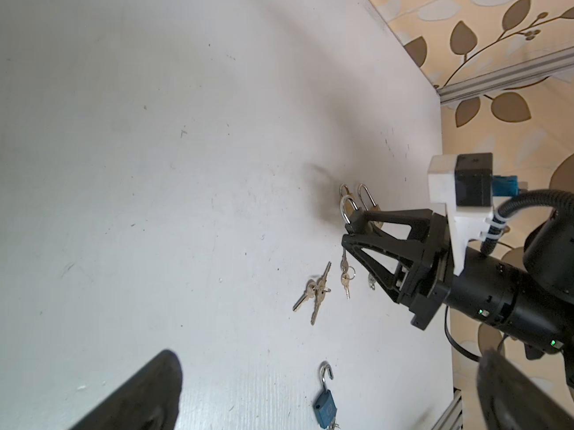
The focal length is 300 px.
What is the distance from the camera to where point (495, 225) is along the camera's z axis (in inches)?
8.04

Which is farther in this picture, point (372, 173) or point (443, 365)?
point (443, 365)

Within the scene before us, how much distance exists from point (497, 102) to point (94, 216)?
86.6 centimetres

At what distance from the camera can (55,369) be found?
0.18m

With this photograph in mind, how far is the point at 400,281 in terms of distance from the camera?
0.27 meters

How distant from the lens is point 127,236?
0.21m

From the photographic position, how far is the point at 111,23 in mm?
208

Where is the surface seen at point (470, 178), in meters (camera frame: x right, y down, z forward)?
(0.129, -0.024, 0.189)

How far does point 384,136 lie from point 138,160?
1.257ft

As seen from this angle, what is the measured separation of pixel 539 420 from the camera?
0.06 m

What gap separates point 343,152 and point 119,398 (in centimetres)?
35.2

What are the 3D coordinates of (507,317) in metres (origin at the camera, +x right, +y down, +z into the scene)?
(0.187, 0.082, 0.228)

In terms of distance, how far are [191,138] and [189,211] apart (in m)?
0.05

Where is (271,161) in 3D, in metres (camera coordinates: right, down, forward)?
(-0.013, -0.050, 0.298)

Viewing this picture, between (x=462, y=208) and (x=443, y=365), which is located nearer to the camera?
(x=462, y=208)

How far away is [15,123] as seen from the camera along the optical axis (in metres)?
0.18

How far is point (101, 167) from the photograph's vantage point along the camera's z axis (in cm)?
20.1

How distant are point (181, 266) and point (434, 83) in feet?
2.57

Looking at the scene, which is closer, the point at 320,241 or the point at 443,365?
the point at 320,241

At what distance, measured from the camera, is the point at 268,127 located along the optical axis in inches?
11.73

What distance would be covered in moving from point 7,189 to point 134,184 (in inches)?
2.26

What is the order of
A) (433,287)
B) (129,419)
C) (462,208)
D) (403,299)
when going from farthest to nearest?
(403,299) → (433,287) → (462,208) → (129,419)

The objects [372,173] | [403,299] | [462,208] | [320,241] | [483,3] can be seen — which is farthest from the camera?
[483,3]
